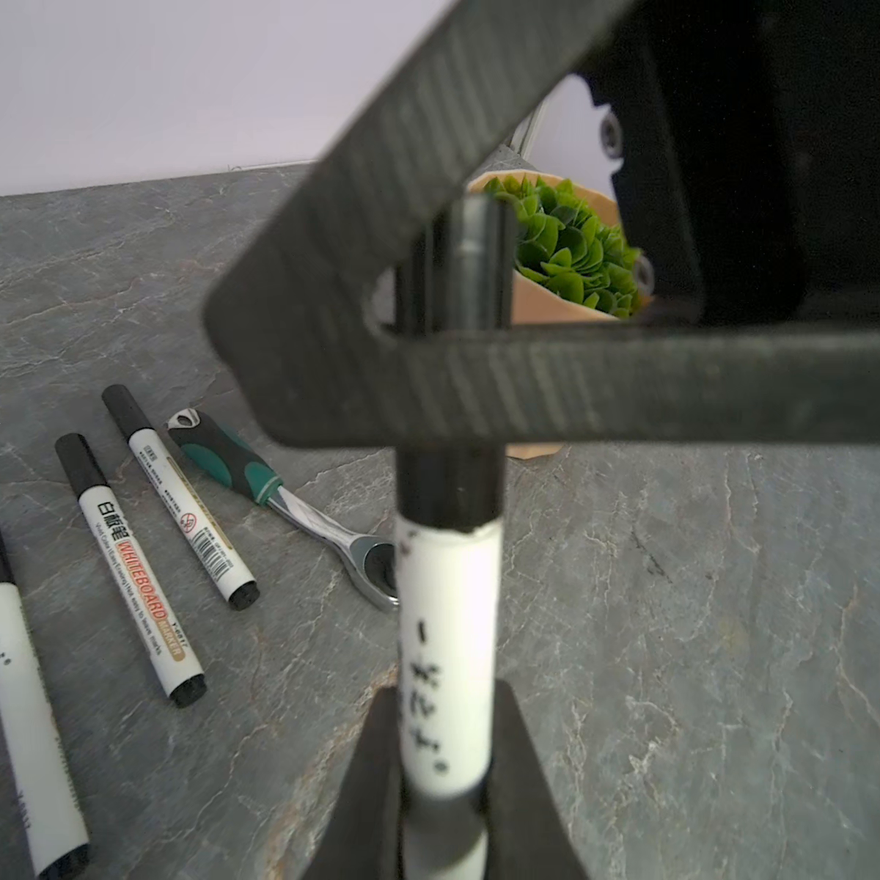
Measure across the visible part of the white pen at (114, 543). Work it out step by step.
Actual span ≈ 13.8 cm
Opposite edges: (61, 436), (194, 701)
Apparent span = √((194 − 61)² + (701 − 436)²) = 297 px
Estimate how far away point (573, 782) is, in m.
0.219
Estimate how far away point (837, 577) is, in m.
0.338
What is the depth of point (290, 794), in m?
0.191
